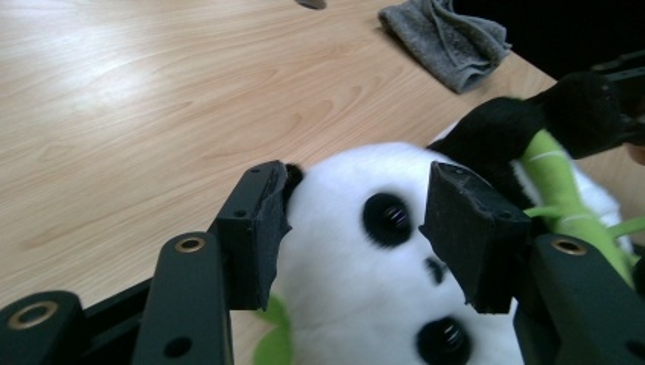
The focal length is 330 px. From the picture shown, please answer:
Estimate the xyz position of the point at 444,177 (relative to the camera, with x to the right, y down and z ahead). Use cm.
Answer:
(3.5, -0.2, 9.5)

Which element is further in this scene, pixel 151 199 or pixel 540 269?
pixel 151 199

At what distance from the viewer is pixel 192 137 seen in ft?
0.850

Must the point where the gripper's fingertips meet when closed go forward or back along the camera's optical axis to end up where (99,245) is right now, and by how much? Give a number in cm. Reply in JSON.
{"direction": "forward", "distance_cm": 8.3}

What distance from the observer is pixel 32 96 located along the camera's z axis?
0.242m

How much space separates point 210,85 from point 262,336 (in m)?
0.217

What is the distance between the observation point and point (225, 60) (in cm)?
32.6

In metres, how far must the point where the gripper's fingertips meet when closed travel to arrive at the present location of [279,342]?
0.124

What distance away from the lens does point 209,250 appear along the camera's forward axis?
70 mm

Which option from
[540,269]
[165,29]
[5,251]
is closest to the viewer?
[540,269]

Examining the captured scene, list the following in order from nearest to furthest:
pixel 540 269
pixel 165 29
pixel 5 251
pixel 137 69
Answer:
pixel 540 269 → pixel 5 251 → pixel 137 69 → pixel 165 29

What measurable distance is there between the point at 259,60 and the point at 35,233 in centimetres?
23.9

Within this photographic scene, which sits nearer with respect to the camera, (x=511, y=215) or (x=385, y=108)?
(x=511, y=215)

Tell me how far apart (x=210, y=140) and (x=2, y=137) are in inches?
5.15

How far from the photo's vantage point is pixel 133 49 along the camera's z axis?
0.300 meters

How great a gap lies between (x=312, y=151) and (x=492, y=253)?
0.722 feet

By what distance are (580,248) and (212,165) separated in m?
0.228

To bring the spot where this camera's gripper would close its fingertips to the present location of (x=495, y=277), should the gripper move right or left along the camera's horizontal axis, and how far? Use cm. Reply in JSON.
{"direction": "right", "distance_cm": 3.0}

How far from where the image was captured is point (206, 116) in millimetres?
276

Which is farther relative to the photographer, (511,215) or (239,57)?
(239,57)

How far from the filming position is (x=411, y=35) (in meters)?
0.418

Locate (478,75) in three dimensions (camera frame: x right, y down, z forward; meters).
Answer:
(0.194, -0.134, 0.410)

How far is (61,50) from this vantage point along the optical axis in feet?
0.902

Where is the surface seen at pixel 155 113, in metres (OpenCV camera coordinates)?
(-0.134, -0.056, 0.263)

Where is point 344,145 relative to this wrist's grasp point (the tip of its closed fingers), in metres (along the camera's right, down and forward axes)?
(0.010, -0.036, 0.187)

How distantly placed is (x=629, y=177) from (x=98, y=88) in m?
0.572

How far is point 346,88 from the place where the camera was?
0.351 metres
